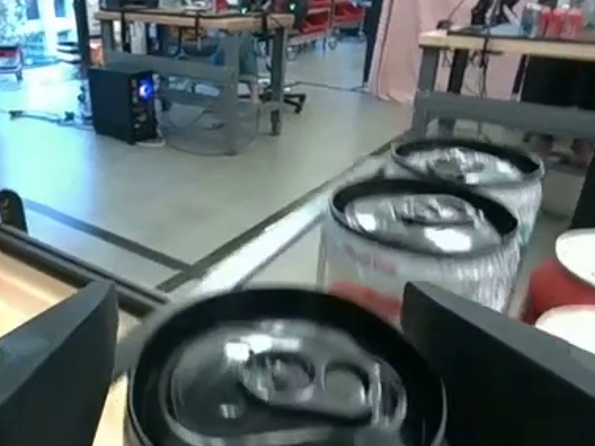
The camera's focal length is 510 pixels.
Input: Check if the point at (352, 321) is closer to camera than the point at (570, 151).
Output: yes
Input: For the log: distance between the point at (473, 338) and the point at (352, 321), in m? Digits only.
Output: 0.03
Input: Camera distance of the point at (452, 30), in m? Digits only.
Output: 2.47
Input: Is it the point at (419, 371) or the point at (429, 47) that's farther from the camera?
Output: point at (429, 47)
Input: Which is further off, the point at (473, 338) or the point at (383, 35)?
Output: point at (383, 35)
